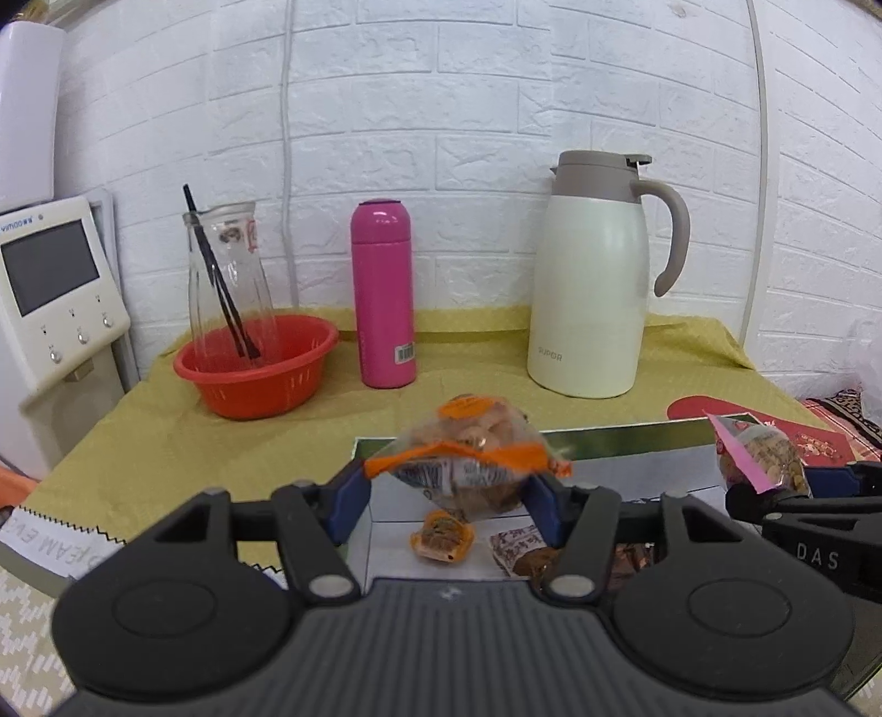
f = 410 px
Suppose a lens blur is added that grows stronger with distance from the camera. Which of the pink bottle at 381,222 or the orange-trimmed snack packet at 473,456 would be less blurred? the orange-trimmed snack packet
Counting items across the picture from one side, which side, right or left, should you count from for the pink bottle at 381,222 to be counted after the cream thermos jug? right
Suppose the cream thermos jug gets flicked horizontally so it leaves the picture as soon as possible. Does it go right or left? right
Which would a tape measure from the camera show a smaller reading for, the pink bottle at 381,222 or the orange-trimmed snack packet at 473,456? the orange-trimmed snack packet
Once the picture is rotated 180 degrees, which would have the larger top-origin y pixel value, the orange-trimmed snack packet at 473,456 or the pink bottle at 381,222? the pink bottle
